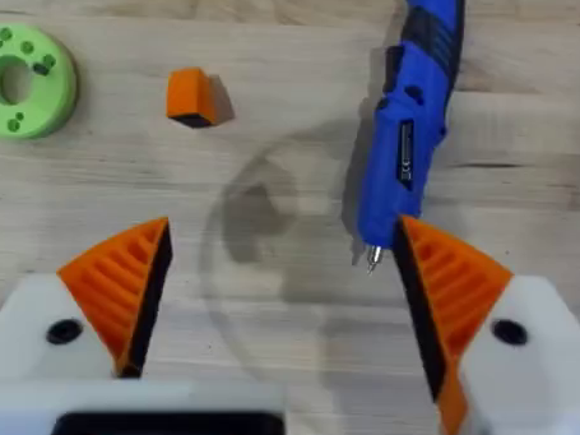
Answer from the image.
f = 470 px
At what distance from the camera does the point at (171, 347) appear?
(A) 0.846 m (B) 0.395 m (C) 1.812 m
B
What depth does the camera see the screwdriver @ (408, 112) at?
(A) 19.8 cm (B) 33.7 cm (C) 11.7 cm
B
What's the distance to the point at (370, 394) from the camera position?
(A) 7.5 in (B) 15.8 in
B
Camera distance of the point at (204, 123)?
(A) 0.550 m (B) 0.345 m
B
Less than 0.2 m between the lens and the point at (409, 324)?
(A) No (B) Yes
A
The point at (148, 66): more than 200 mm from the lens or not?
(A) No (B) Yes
B
